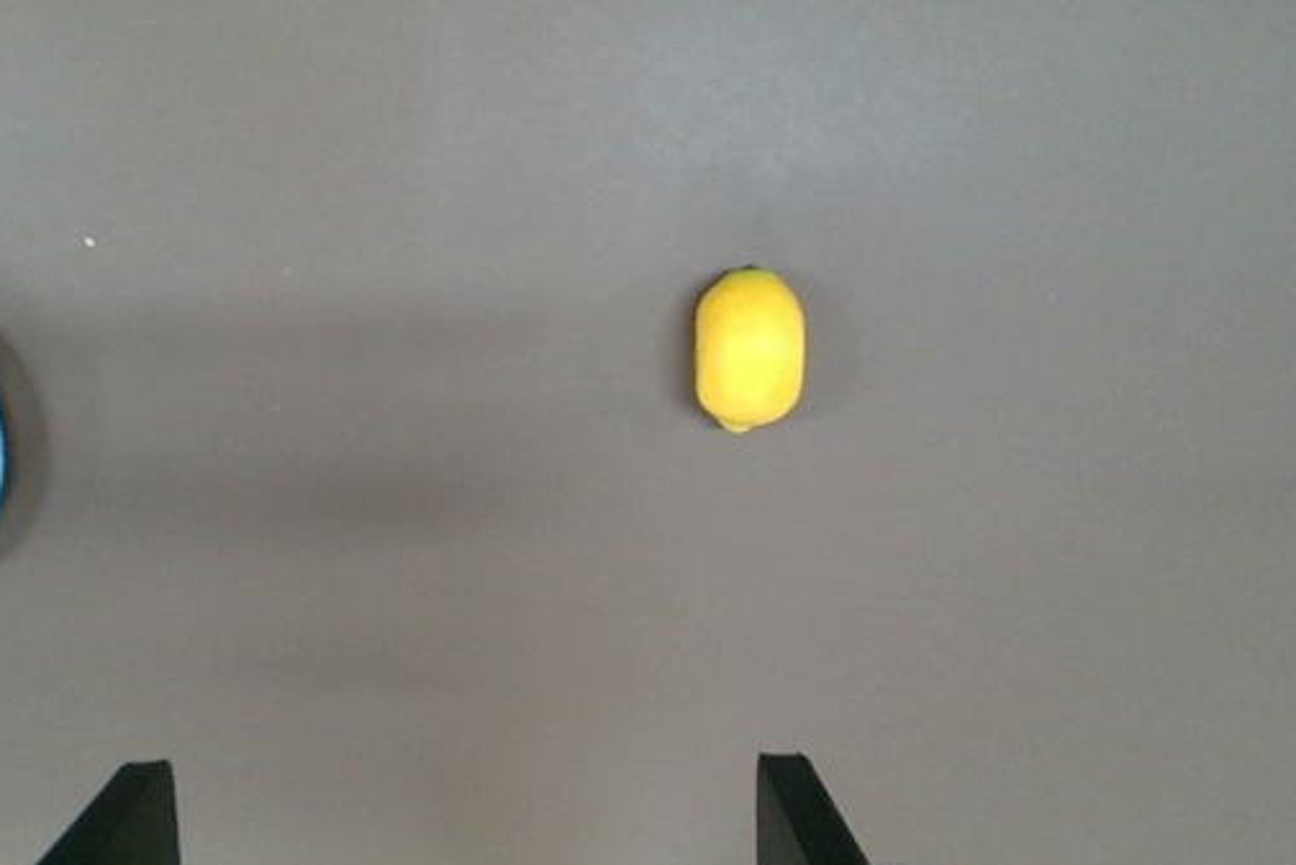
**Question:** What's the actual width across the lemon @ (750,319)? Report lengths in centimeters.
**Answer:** 5.6

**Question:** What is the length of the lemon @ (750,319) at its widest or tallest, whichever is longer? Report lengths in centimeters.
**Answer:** 8.5

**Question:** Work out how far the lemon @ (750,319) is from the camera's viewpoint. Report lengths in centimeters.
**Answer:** 51.9

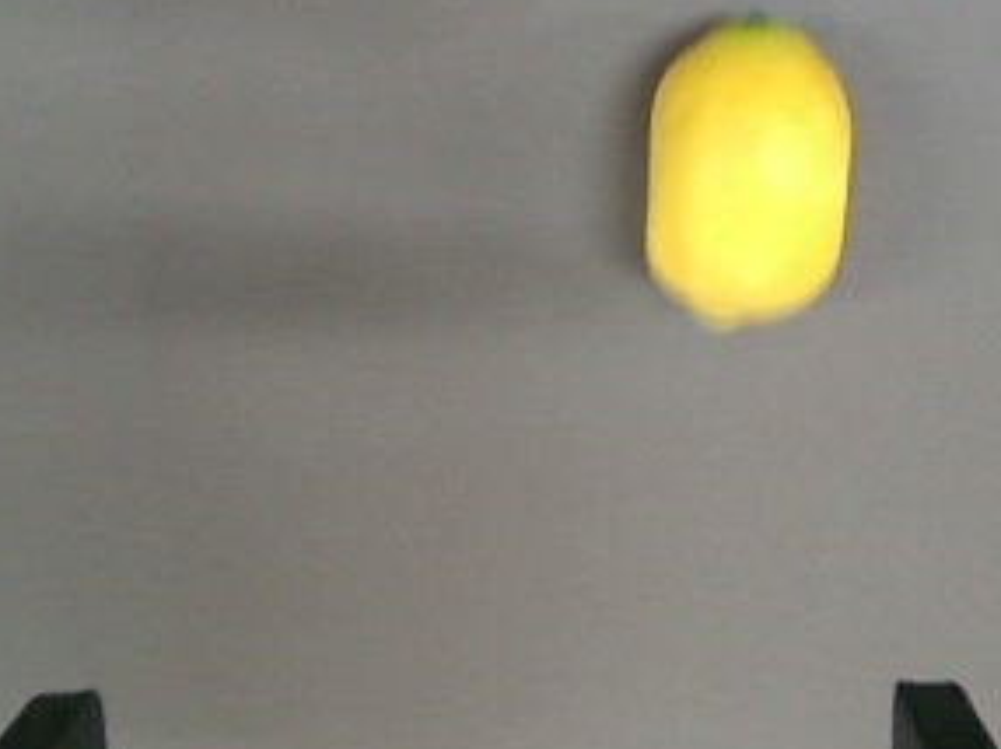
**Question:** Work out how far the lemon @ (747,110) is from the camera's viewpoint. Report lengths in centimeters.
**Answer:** 36.3

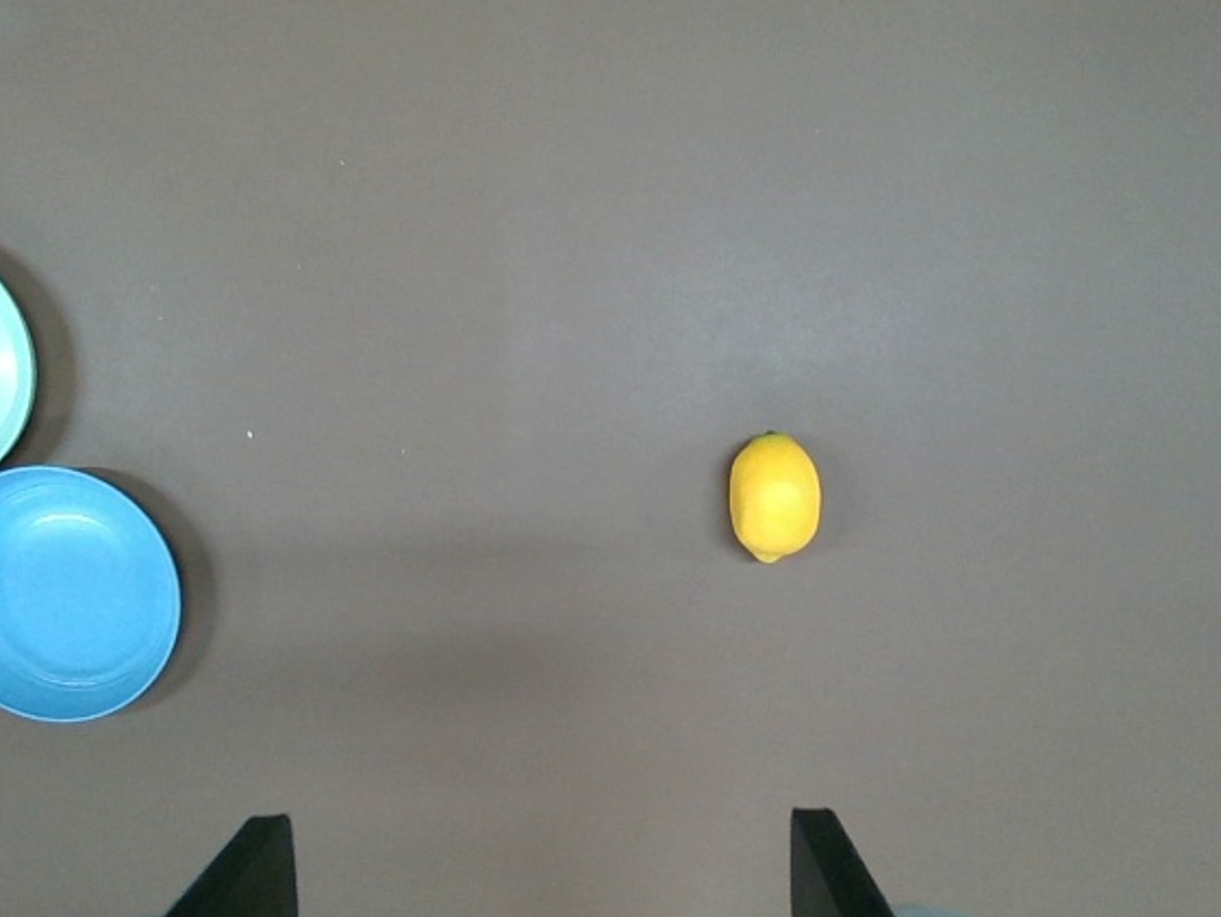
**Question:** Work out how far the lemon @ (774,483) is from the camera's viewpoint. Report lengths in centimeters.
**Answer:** 56.7

